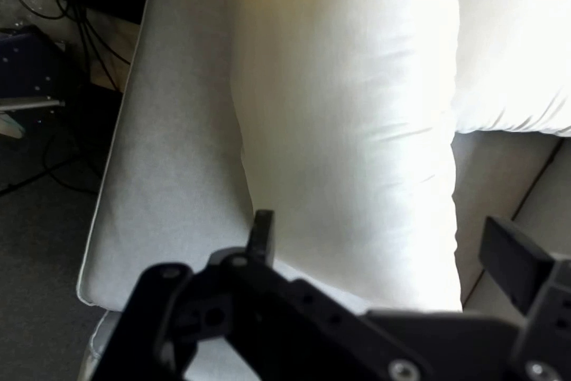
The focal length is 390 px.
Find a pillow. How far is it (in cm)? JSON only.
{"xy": [343, 62], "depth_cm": 31.5}
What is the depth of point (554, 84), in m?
0.403
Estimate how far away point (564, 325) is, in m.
0.085
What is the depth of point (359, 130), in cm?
33.4
